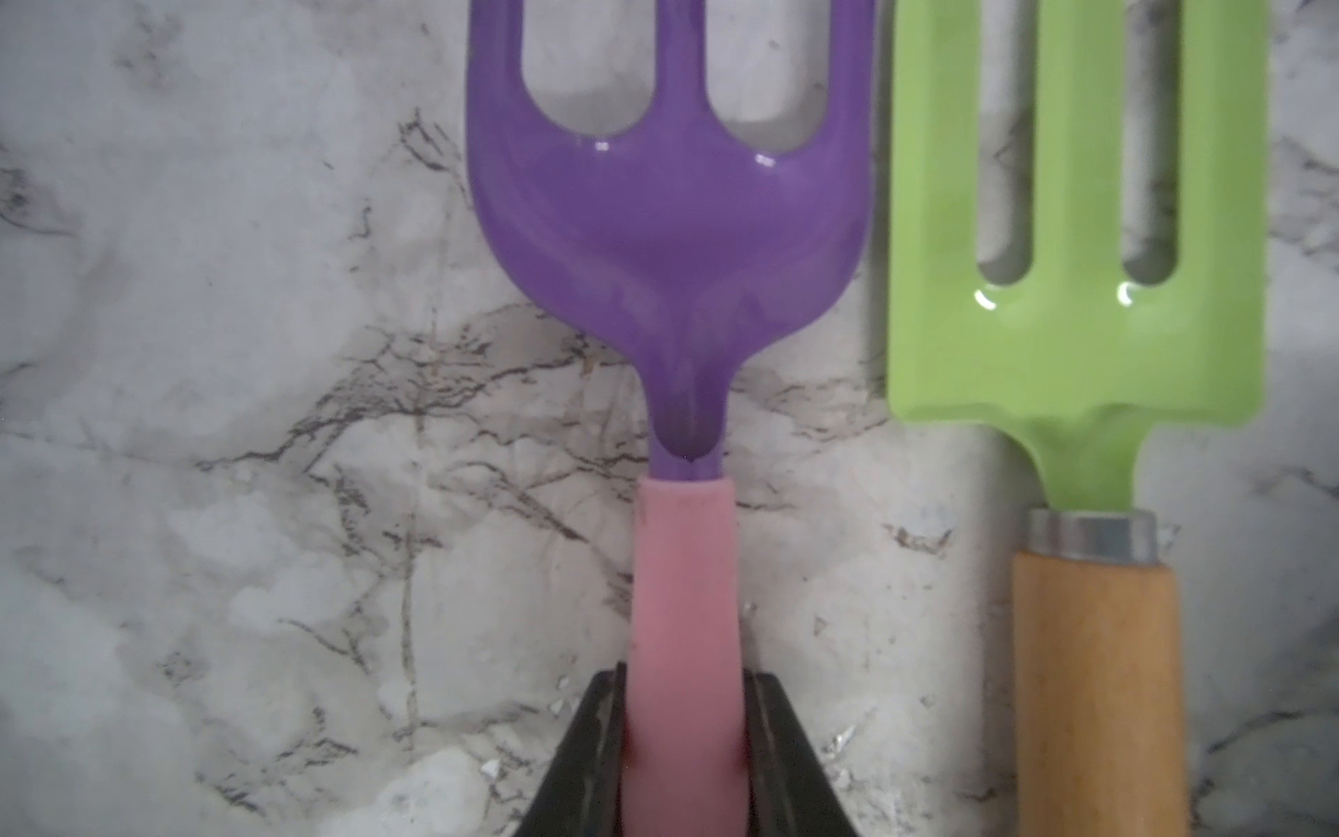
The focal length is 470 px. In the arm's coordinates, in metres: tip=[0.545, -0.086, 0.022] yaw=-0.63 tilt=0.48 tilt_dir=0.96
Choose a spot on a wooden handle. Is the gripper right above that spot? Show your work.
Wooden handle: at (1100, 684)
Going straight down, the gripper lands at: (676, 692)
Gap right in the picture ≈ 0.070 m
Gap up in the picture ≈ 0.009 m
Picture right, in the arm's axes = (cos(yaw), sin(yaw)) = (cos(-0.63), sin(-0.63)) = (0.808, -0.589)
Picture up, in the arm's axes = (-sin(yaw), cos(yaw)) = (0.589, 0.808)
Move = gap right · picture right + gap up · picture up = 0.070 · (0.808, -0.589) + 0.009 · (0.589, 0.808) = (0.062, -0.034) m
Goal = tip + move = (0.545, -0.086) + (0.062, -0.034) = (0.607, -0.120) m
Distance to move = √(0.062² + (-0.034)²) = 0.071 m
Lined up (within 0.02 m)? 0.071 ≥ 0.02, so no
